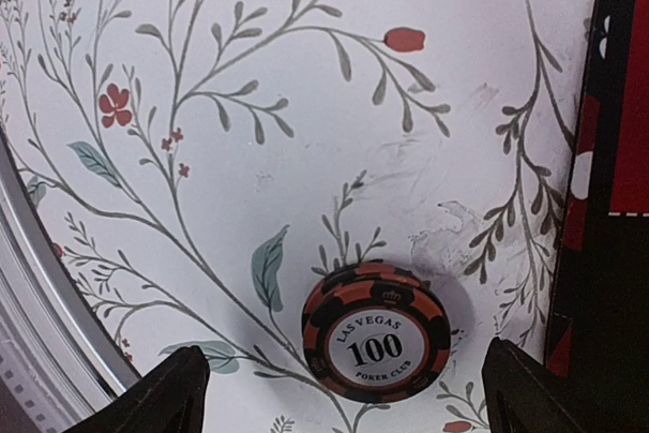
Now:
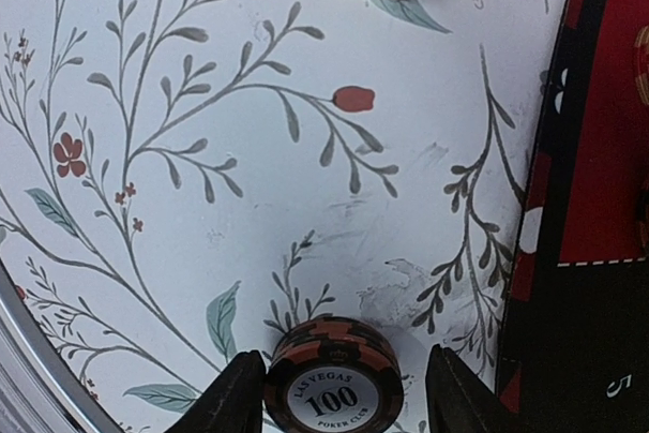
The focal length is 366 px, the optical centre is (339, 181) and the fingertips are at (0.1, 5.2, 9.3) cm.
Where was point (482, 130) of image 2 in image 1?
[530, 72]
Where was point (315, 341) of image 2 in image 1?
[367, 280]
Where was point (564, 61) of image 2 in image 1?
[606, 9]
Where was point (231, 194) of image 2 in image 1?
[282, 134]
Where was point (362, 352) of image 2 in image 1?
[415, 295]
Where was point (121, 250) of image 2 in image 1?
[165, 198]
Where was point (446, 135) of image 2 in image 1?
[495, 76]
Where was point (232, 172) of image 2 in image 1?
[283, 112]
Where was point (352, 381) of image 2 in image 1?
[400, 328]
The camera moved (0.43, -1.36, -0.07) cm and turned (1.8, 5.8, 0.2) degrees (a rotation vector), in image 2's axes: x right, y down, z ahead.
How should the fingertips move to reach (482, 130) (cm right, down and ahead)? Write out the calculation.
Match in image 1: (530, 72)
Lens distortion: too large to triangulate
Depth ~ 9.7 cm
Right of the camera ~ 4.0 cm
Down from the camera ~ -1.4 cm
Offset = (right, down, depth) - fingertips = (4.0, -1.4, 9.7) - (0.1, 5.2, 9.3) = (3.9, -6.6, 0.4) cm
Between the fingers? no
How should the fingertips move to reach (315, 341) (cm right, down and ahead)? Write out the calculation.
Match in image 1: (367, 280)
Lens distortion: too large to triangulate
Depth ~ 8.9 cm
Right of the camera ~ -0.6 cm
Down from the camera ~ 4.1 cm
Offset = (right, down, depth) - fingertips = (-0.6, 4.1, 8.9) - (0.1, 5.2, 9.3) = (-0.7, -1.1, -0.4) cm
Between the fingers? maybe
